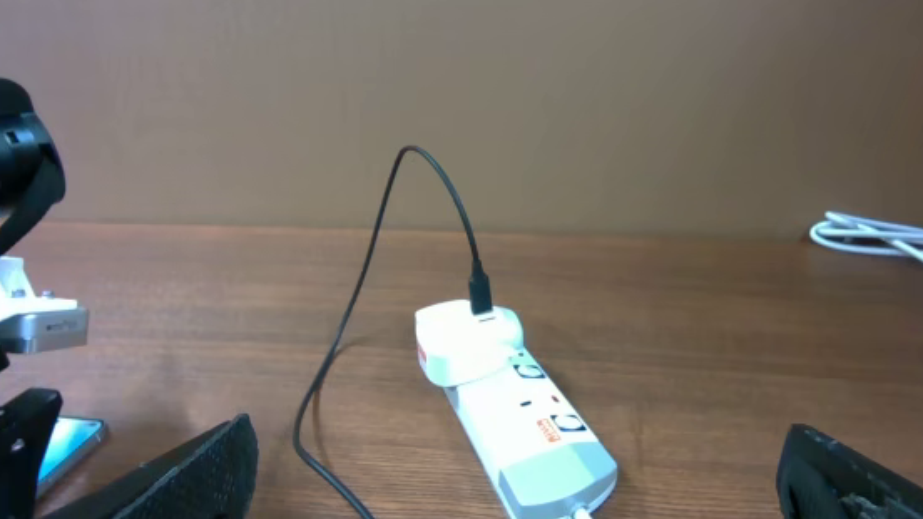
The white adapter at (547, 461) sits 298 millimetres from the camera.
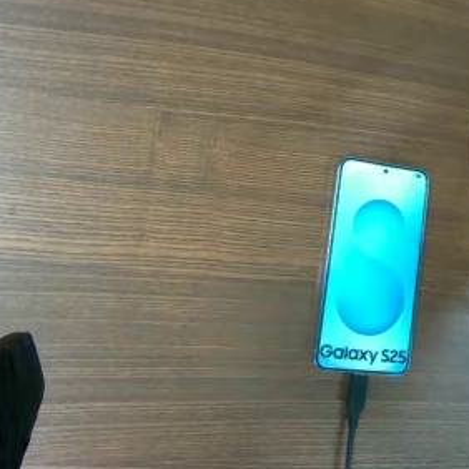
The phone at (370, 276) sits 378 millimetres from the camera.
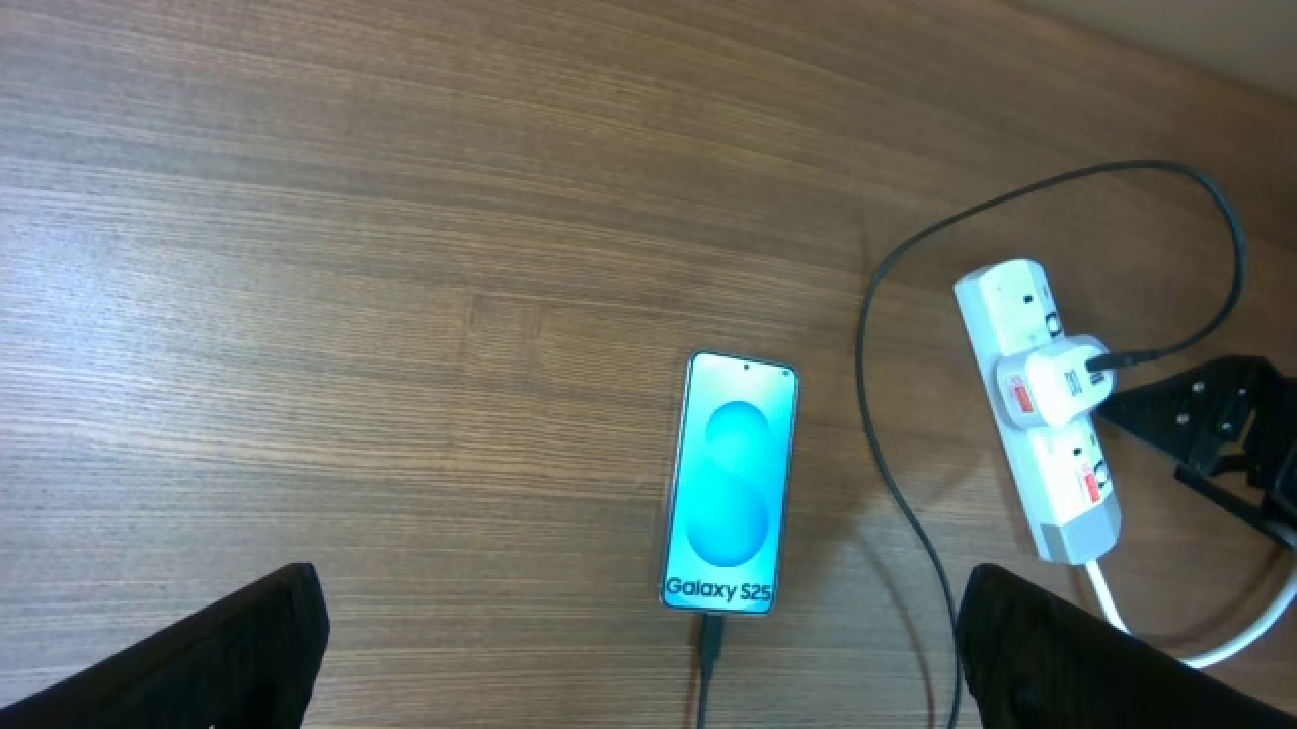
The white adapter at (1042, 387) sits 403 millimetres from the camera.
